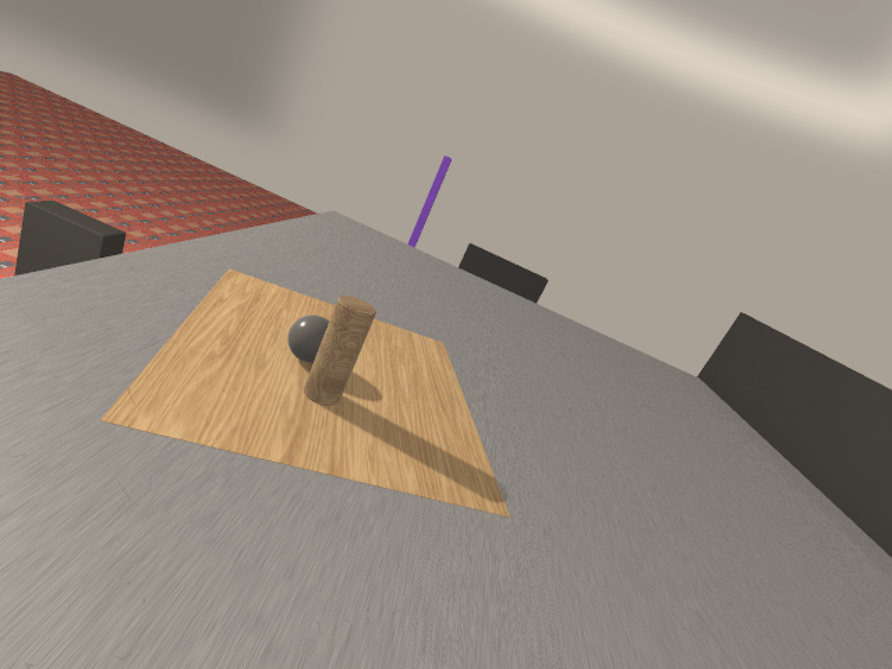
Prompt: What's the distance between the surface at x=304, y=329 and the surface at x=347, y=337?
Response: 6.9 cm

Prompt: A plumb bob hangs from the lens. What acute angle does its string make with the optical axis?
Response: 72°

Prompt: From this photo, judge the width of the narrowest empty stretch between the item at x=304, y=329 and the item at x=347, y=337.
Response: 2.0 cm

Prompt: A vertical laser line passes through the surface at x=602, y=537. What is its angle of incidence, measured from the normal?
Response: 0°

